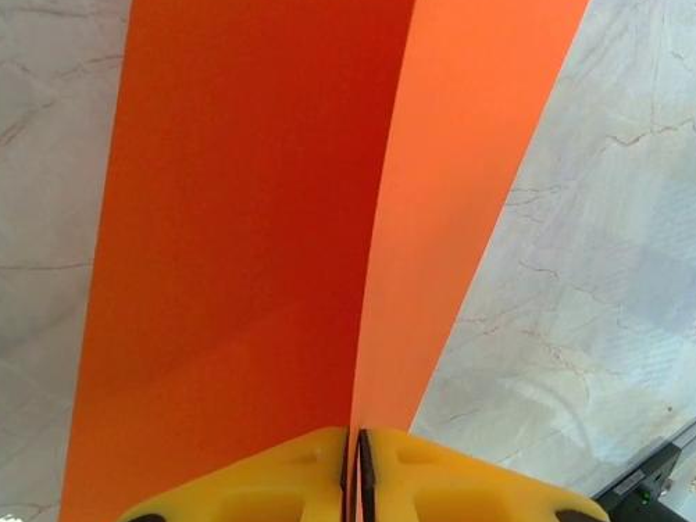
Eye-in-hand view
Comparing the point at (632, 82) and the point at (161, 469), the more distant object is the point at (632, 82).
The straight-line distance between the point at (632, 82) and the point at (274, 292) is 5.6 inches.
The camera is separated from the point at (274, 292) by 4.4 inches.
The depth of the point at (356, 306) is 5.1 inches.
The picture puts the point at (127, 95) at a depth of 3.2 inches.
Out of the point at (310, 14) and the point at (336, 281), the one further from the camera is the point at (336, 281).
